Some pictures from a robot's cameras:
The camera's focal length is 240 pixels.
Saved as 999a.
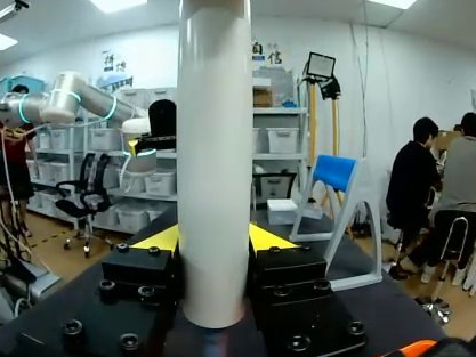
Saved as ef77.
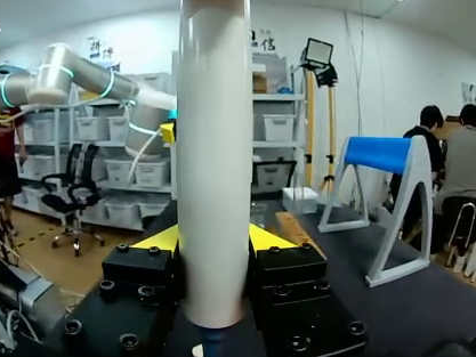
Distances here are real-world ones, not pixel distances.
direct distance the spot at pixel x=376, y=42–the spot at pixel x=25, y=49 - 5.3 metres
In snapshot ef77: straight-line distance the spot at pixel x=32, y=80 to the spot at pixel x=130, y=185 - 1.7 metres
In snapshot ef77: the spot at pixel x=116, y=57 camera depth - 2.4 metres
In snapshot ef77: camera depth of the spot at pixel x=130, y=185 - 2.1 metres
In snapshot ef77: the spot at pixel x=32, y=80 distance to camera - 0.5 metres
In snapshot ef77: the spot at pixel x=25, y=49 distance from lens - 2.3 metres
